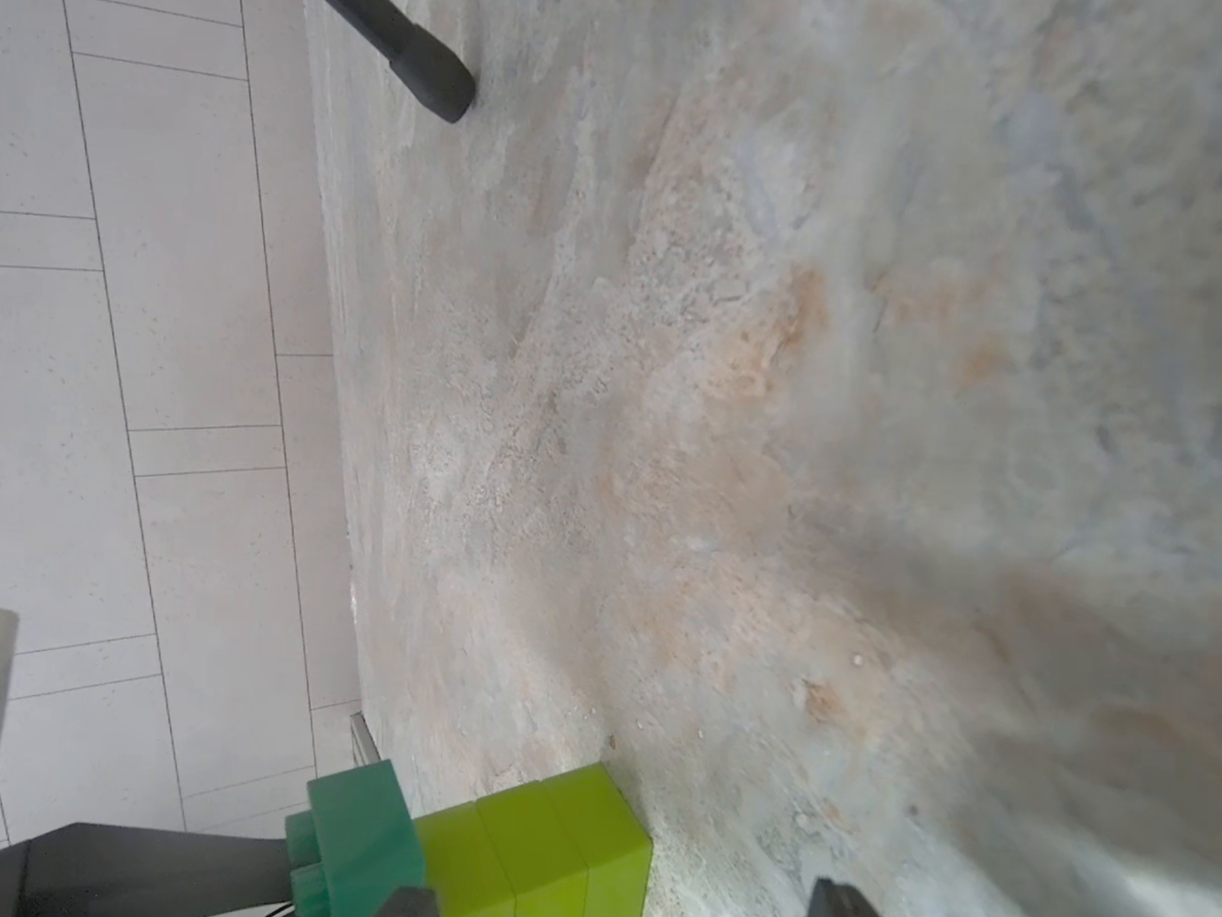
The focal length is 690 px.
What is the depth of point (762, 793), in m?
0.140
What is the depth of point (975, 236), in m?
0.088
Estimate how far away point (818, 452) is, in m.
0.116
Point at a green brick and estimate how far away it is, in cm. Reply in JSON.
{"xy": [542, 860], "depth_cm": 17.6}
